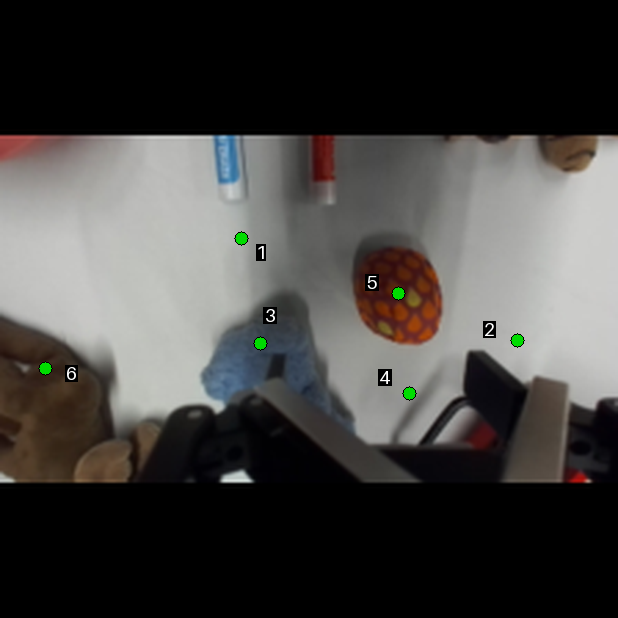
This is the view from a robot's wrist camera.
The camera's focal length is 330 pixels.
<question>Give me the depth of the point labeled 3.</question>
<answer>About 24 cm from the camera.</answer>
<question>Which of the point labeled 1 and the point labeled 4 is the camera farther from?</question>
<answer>The point labeled 4 is further.</answer>
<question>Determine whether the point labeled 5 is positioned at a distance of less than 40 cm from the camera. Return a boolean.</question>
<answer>True</answer>
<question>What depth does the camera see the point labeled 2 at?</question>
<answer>That's 28 cm.</answer>
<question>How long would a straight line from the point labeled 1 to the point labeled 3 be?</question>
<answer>Roughly 8 cm in a straight line.</answer>
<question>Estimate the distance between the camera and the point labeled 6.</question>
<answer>Around 25 cm.</answer>
